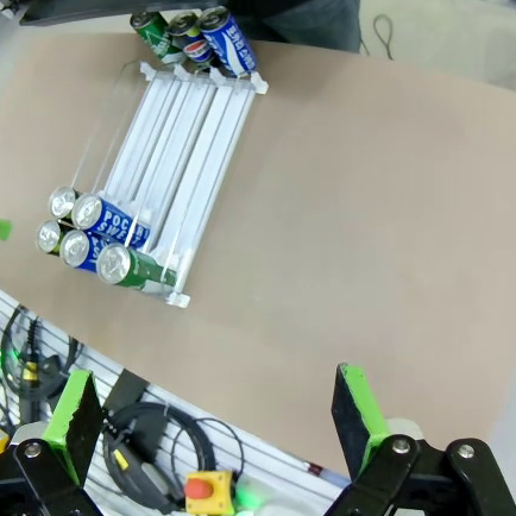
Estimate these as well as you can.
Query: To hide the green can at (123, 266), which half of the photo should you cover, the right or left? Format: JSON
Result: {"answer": "left"}
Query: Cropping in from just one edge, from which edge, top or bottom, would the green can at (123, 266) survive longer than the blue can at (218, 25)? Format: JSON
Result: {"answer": "top"}
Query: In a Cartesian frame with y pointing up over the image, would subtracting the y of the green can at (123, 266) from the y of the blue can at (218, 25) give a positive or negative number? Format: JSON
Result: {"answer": "positive"}
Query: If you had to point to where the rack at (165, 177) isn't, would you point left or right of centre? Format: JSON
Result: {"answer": "right"}
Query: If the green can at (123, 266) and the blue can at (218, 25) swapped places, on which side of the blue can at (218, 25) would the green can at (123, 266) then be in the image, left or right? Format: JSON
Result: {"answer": "right"}
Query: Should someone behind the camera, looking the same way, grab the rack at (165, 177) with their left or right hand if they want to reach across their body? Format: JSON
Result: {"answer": "right"}
